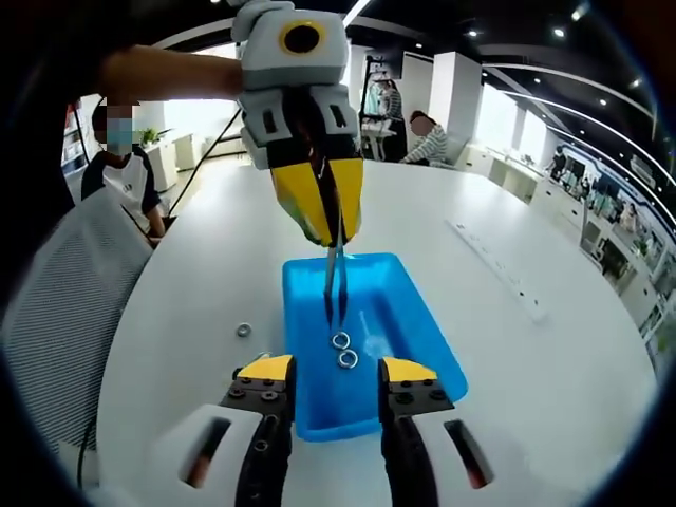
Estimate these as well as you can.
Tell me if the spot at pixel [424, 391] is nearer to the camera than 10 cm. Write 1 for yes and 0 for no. 1
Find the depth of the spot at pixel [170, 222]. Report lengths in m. Estimated at 0.755 m.
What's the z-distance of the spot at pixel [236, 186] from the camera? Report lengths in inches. The depth is 20.6 in.
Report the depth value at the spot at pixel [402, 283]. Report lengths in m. Its depth is about 0.220 m.
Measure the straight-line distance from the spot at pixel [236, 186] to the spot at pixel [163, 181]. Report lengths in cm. Somewhere around 302.5 cm.
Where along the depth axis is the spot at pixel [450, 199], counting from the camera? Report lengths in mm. Approximately 550 mm.
